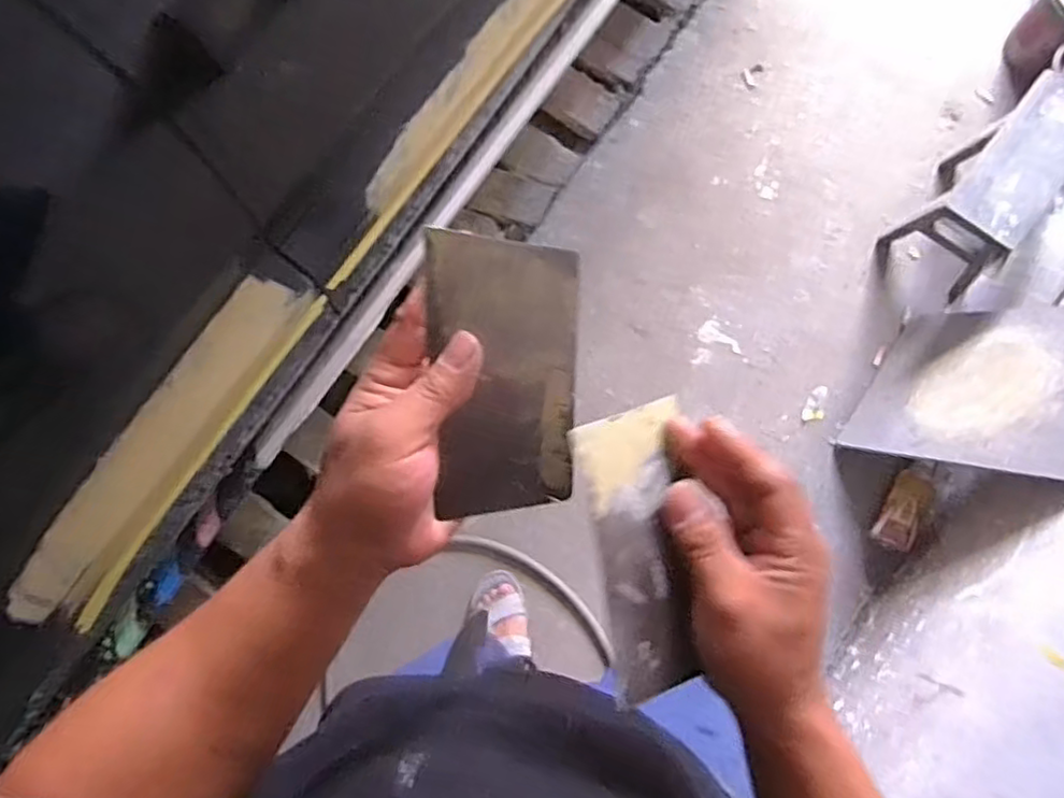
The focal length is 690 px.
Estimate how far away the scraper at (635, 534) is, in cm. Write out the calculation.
Edge pixels: (619, 412), (671, 688)
True span ~ 13.3 cm
Span in the image = sqrt((671 - 619)**2 + (688 - 412)**2) = 281 px
Distance = focal length * true span / span in the image = 690 * 13.3 / 281 = 32.7 cm
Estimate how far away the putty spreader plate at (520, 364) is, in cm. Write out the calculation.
Edge pixels: (500, 239), (500, 512)
True span ~ 12.9 cm
Span in the image = 512 - 239 = 273 px
Distance = focal length * true span / span in the image = 690 * 12.9 / 273 = 32.6 cm
